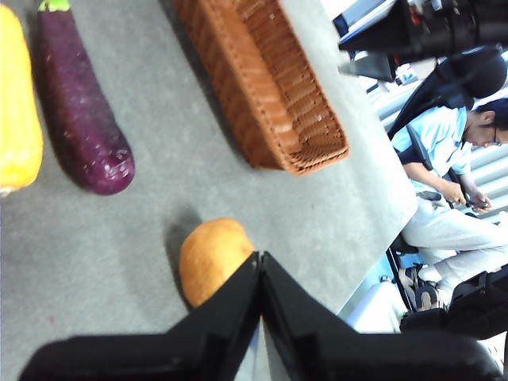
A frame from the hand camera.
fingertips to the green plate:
can't see any green plate
pixel of the basket:
(270, 95)
the eggplant located at (80, 111) L-R distance from jaws:
left 11.7 centimeters
the potato located at (210, 254) side-to-side offset relative to the gripper:
left 3.5 centimeters
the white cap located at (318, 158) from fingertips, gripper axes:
not in frame
